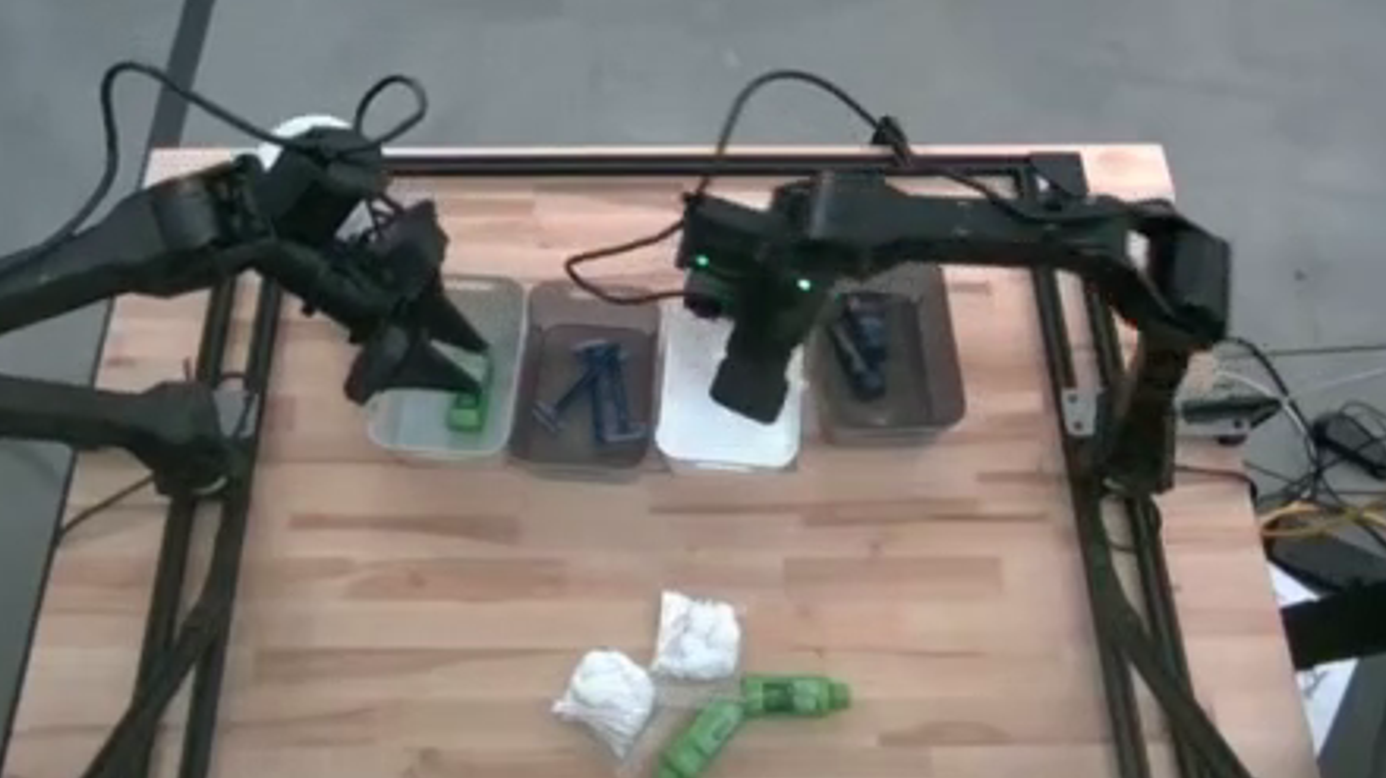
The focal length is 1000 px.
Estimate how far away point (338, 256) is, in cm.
75.0
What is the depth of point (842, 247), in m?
0.727
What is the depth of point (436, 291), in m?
0.825
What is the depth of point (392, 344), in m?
0.706
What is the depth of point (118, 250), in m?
0.675
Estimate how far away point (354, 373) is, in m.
0.713
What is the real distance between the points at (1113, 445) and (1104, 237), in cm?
31.0
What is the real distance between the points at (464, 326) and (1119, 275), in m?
0.497
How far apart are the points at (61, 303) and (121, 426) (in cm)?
20.7
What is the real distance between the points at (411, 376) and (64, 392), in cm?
30.3
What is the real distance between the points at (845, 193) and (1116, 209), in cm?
18.3
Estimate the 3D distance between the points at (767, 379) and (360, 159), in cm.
38.1
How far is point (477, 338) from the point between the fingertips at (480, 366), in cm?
3.0
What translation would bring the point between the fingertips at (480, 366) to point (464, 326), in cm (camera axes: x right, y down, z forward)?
-1.5, -3.3, 1.3
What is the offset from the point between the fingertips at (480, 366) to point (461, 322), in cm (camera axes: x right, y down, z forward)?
-1.8, -3.6, 1.2
